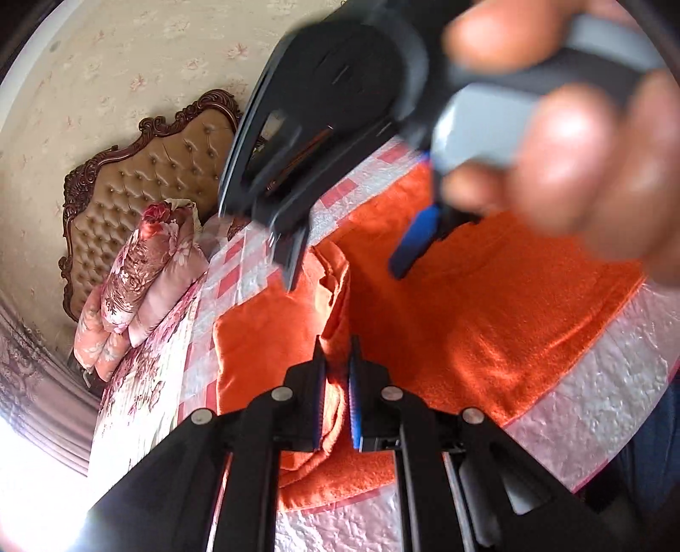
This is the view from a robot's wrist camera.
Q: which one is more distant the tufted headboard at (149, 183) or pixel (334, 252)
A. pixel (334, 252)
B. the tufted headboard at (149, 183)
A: B. the tufted headboard at (149, 183)
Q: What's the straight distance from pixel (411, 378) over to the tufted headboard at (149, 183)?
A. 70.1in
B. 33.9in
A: A. 70.1in
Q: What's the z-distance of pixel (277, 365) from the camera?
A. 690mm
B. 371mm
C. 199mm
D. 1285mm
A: C. 199mm
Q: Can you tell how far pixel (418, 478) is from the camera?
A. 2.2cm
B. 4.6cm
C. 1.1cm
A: B. 4.6cm
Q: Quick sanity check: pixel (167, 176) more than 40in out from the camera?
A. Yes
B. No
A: A. Yes
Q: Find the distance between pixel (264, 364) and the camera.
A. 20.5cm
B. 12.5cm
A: A. 20.5cm
